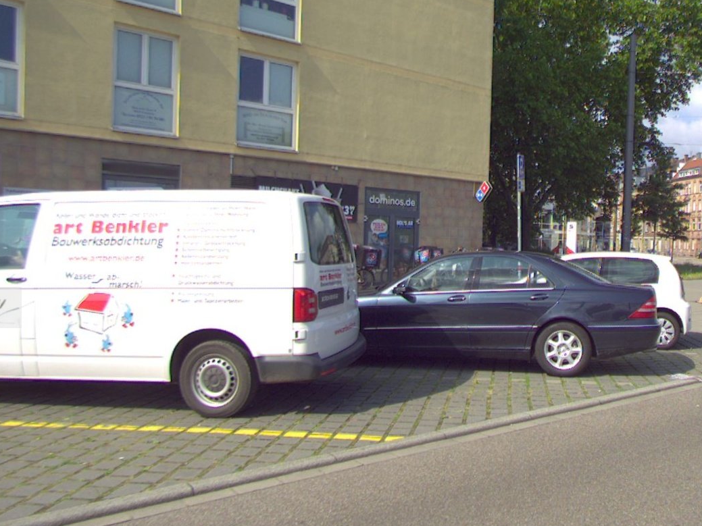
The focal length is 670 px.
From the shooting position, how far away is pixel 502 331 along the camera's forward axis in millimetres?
7658

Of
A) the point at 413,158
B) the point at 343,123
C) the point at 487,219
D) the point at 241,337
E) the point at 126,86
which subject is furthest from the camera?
the point at 487,219

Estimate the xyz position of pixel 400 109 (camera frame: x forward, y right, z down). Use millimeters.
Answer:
(19237, 1479, -4252)

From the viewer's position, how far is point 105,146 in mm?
15365

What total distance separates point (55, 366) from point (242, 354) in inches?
62.6

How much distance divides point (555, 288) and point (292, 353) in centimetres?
324

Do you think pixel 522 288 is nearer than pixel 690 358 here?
Yes

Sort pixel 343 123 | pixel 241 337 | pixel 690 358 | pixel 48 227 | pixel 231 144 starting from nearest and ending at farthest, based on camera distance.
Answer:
pixel 241 337 < pixel 48 227 < pixel 690 358 < pixel 231 144 < pixel 343 123

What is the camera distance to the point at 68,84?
48.8ft

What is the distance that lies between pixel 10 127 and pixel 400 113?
9.58 meters

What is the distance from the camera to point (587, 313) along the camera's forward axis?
7.38m

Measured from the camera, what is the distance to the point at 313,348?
639 cm

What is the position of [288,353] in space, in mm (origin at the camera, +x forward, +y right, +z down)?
(5895, -507, 741)

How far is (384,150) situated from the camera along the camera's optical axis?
19.0m

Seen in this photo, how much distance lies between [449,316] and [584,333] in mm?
1560

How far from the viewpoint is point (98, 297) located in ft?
19.3

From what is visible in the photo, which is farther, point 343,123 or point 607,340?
point 343,123

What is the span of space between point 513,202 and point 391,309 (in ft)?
135

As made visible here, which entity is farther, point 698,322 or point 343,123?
point 343,123

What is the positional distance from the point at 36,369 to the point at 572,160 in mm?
28940

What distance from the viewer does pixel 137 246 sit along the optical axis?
5.91 metres

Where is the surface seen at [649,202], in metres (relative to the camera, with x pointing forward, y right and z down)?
(29.45, 13.84, -2.67)

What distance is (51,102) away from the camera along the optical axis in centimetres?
1471
